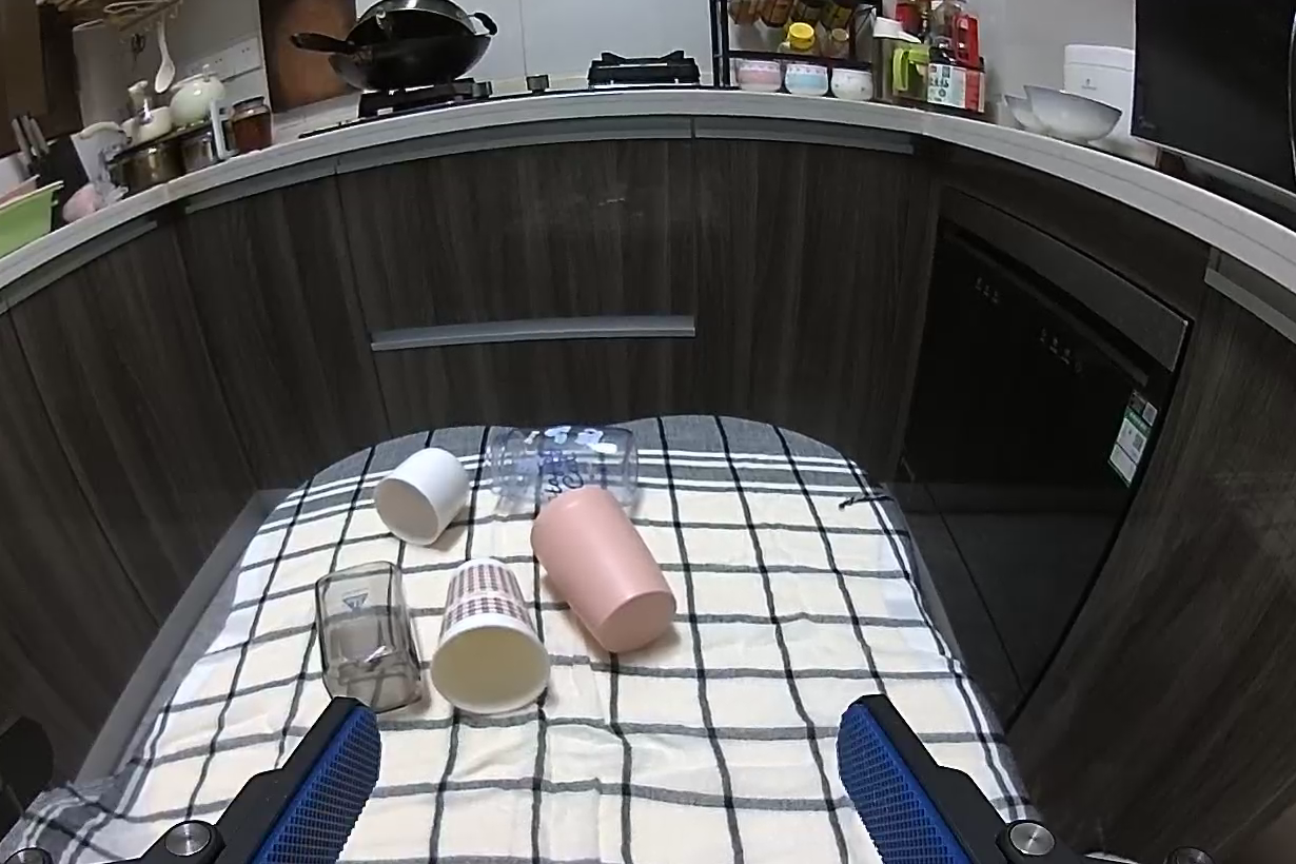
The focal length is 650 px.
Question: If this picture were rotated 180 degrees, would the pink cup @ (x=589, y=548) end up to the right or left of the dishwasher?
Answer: Right

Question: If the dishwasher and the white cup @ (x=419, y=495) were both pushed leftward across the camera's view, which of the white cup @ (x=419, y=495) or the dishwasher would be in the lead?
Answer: The white cup

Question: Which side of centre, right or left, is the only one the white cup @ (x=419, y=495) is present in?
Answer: Left

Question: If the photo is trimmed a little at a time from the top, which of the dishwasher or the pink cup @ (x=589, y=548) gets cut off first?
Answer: The dishwasher

